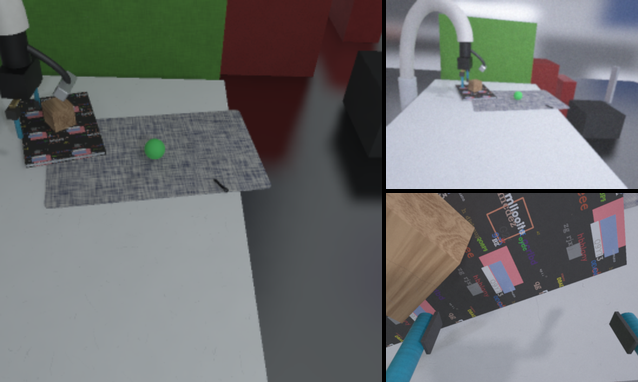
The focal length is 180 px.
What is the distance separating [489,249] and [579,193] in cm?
6.5

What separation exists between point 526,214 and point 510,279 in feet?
0.161

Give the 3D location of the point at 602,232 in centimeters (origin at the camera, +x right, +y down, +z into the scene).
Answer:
(6.1, -3.7, 12.2)

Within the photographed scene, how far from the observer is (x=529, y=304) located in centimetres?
17.2

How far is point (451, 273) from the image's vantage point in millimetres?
136

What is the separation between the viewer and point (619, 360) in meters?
0.234

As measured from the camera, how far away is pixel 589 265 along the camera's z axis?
5.38 inches

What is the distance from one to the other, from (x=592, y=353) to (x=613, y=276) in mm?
112

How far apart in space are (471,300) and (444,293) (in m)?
0.023

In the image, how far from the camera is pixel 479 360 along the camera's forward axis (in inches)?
8.72

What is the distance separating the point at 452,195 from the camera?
0.105m

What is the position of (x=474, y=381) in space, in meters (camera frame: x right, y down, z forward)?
(-0.052, 0.130, 0.249)

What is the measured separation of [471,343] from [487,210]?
14.7cm

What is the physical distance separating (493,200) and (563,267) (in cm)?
6.8

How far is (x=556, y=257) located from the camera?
0.132 metres

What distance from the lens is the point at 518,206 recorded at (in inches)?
4.34

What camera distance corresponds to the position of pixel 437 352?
209mm

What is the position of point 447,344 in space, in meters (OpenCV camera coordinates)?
(-0.072, 0.064, 0.201)
